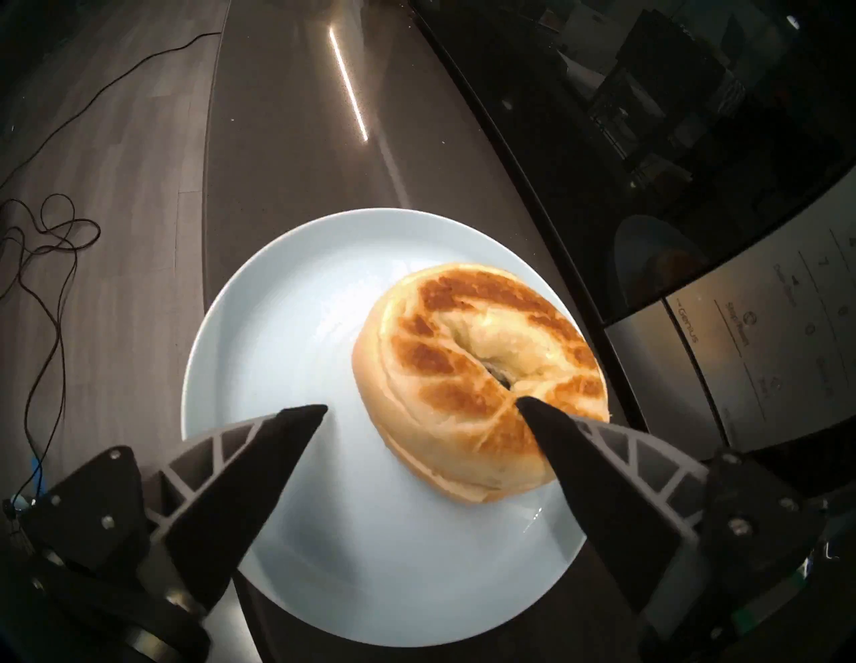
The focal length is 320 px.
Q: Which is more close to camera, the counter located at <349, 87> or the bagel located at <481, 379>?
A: the bagel
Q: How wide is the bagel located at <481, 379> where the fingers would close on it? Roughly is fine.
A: approx. 7 cm
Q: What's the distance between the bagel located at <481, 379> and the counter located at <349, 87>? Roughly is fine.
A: approx. 24 cm
